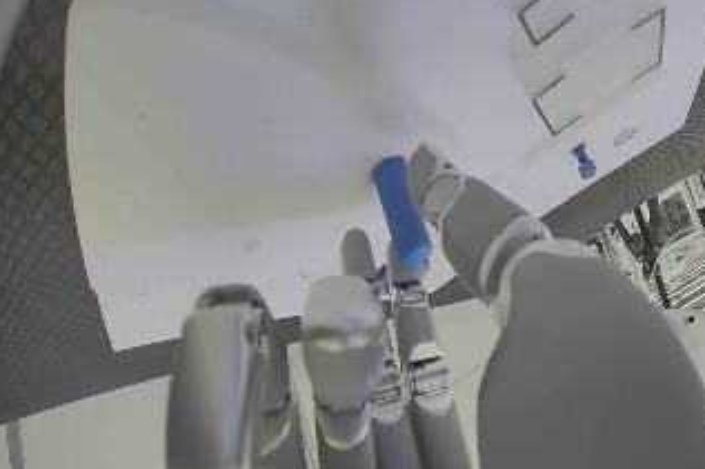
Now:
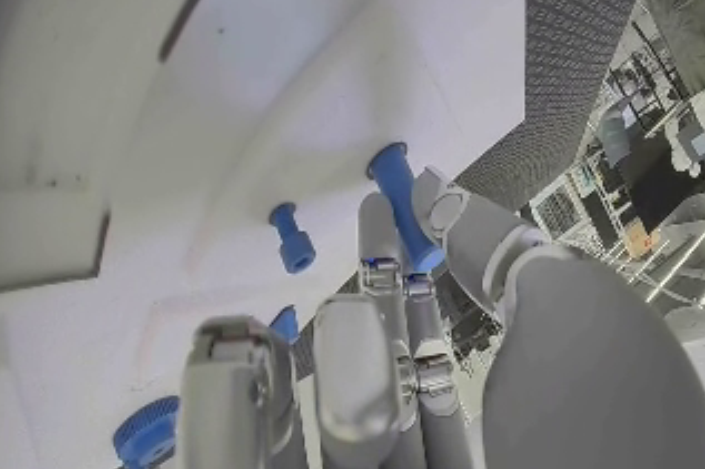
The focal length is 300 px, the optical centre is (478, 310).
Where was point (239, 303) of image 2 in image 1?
[499, 187]
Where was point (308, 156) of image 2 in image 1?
[597, 100]
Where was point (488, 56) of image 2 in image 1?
[683, 69]
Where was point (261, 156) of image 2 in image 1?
[587, 90]
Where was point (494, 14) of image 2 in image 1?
[694, 47]
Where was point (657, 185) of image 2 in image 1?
out of view
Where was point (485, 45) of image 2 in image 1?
[685, 63]
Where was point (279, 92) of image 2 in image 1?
[612, 62]
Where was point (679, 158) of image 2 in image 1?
out of view
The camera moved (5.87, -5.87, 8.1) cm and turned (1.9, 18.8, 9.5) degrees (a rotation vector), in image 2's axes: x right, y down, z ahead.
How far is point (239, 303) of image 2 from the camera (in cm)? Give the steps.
Same point in image 1: (499, 187)
Lens distortion: too large to triangulate
Depth ≈ 12.7 cm
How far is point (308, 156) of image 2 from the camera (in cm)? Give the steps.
Same point in image 1: (597, 100)
Lens distortion: too large to triangulate
Depth ≈ 8.8 cm
